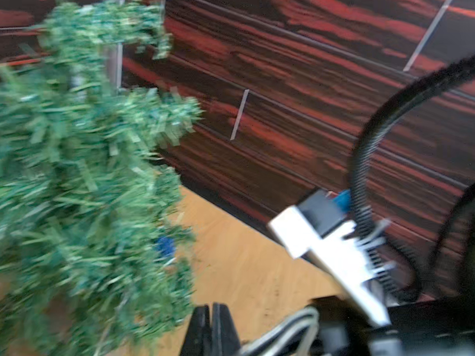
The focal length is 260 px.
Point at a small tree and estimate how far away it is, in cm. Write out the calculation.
Position in the image: (47, 198)
Endpoints: (34, 348), (50, 13)
Apparent size = √((50 - 34)² + (348 - 13)²) = 335 px
True size ≈ 27.0 cm
Distance from the camera = focal length · true size / apparent size = 260 · 27.0 / 335 = 21.0 cm
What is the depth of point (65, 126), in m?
0.162
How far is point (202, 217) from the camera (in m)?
0.591
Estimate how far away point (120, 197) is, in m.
0.177
